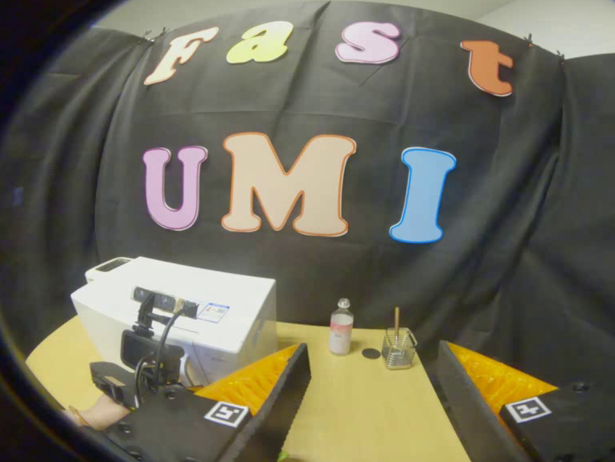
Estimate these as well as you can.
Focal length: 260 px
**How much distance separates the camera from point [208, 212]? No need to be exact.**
74 cm, roughly.

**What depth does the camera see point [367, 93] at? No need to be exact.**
Around 60 cm.

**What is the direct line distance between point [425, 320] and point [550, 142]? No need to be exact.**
About 83 cm.

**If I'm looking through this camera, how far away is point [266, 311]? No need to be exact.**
It's 53 cm away.

